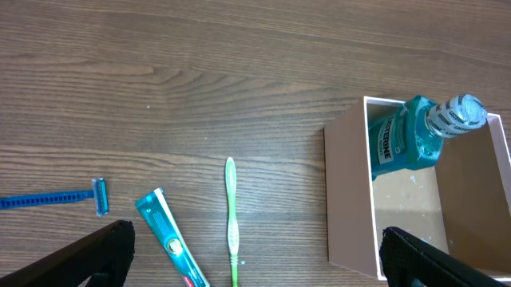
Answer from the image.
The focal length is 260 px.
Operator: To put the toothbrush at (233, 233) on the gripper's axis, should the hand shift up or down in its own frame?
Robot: To aim directly at the toothbrush at (233, 233), the end effector must shift, in its own frame, down.
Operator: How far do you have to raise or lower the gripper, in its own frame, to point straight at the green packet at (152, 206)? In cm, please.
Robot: You'd move 12.5 centimeters down.
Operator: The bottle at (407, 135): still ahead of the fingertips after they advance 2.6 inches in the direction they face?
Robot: yes
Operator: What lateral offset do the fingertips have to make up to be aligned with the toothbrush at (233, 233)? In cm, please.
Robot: Maybe 2.7 centimeters to the left.
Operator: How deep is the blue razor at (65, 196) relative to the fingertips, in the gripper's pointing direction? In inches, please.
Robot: Still 6.5 inches.
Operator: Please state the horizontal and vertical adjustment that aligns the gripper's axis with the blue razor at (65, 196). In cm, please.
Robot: Move 21.7 centimeters to the left and 11.0 centimeters down.
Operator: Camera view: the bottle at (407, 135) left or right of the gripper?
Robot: From what I can see, right.
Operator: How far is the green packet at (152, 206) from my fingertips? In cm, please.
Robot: Looks like 24.2 centimeters.
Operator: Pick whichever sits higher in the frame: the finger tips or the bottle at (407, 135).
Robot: In the frame, the bottle at (407, 135) appears higher than the finger tips.
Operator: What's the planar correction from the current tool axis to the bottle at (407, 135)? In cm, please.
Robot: To line the gripper up with the bottle at (407, 135) in its own frame, it should move 15.0 centimeters to the right and 3.3 centimeters down.
